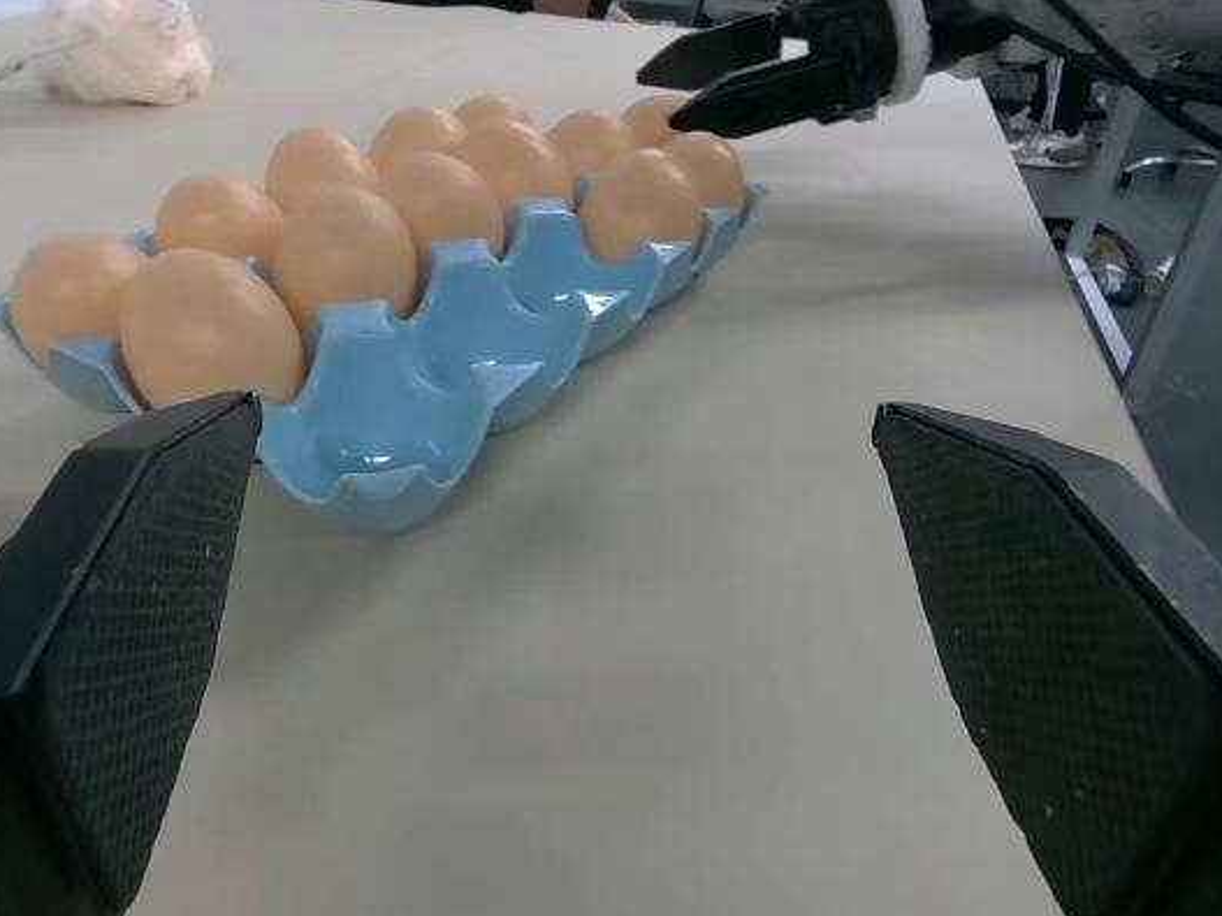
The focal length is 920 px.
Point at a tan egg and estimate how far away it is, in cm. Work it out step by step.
Pixel: (70, 279)
Endpoints: (38, 360), (94, 235)
Size in the image = √((94 − 38)² + (360 − 235)²) = 137 px
Real size ≈ 3.4 cm
Depth = focal length × real size ÷ size in the image = 920 × 3.4 ÷ 137 = 22.8 cm
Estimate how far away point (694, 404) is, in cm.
25.9
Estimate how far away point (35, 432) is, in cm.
23.8
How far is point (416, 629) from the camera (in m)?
0.178
